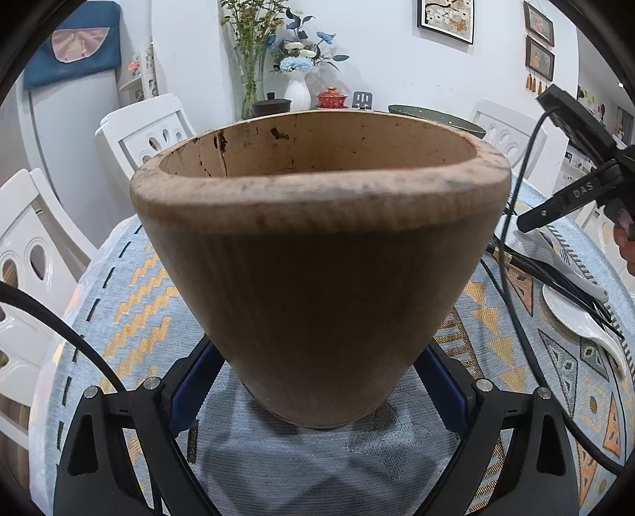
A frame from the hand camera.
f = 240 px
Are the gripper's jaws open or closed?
Open, spread apart
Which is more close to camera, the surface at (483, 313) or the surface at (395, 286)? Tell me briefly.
The surface at (395, 286), by the look of it.
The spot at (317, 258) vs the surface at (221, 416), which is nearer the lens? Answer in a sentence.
Pretty sure it's the spot at (317, 258).
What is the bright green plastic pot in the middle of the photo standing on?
The pot in the middle is not bright green plastic but a tan, worn-looking one, and it stands on a patterned cloth.
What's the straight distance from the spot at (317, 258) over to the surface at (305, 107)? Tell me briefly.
Roughly 0.88 m in a straight line.
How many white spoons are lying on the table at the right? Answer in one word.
Two
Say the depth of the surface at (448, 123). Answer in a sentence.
That's 0.53 m.
